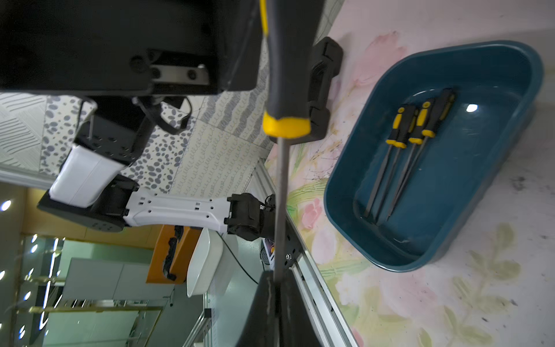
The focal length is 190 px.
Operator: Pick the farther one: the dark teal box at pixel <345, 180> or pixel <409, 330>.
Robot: dark teal box at pixel <345, 180>
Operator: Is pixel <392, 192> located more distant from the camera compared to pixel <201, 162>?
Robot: No
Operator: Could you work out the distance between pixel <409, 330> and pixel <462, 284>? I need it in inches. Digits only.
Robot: 3.2
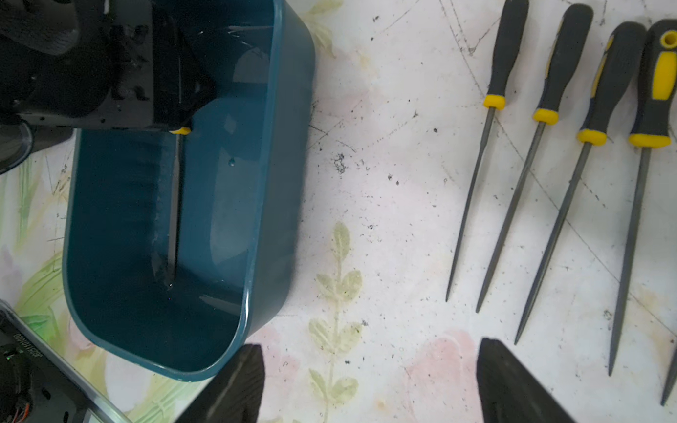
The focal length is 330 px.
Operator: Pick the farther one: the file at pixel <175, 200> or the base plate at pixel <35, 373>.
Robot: base plate
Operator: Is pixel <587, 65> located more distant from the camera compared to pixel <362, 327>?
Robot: No
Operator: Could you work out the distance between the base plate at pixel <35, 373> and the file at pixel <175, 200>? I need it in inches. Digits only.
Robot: 9.3
